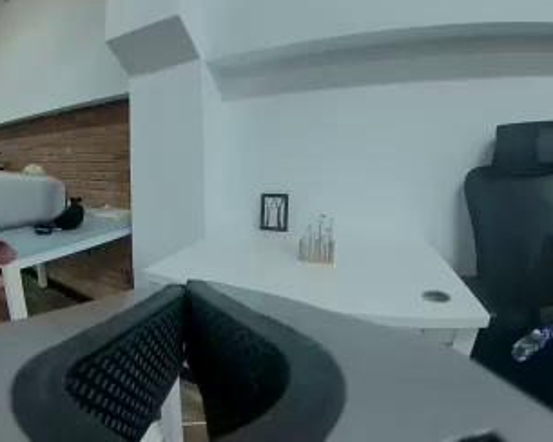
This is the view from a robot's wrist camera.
What distance separates the spot at pixel <46, 163> from the camera? Use cm.
153.0
please estimate depth for the spot at pixel <296, 281>
Use cm.
71.2
Where along the depth axis is the spot at pixel <66, 276>, counting from the camera? Use cm.
165.9
How long would a straight line from the spot at pixel <193, 66> to the spot at pixel <46, 163> be? Use cm.
151.4
How far from the spot at pixel <66, 276> is the spot at pixel <153, 172>? Use cm.
130.8
From where this photo was taken, how far away is the spot at pixel <153, 172>? Use cm.
108.9
